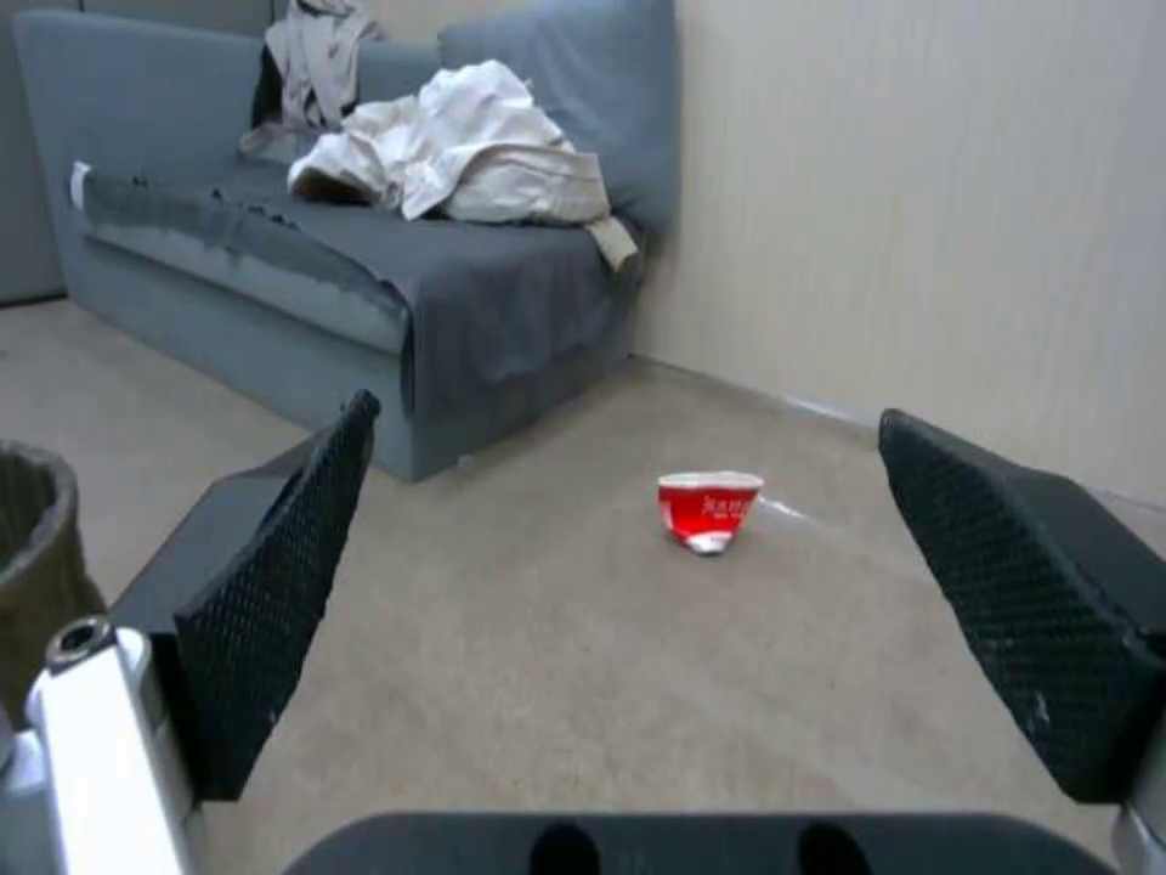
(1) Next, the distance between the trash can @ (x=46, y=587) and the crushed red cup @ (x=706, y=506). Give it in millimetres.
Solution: roughly 727 mm
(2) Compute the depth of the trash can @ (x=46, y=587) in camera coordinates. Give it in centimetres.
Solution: roughly 35.6 cm
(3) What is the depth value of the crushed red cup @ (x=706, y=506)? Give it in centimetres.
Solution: roughly 88.0 cm
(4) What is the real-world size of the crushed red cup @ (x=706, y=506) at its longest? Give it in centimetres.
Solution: roughly 13.5 cm
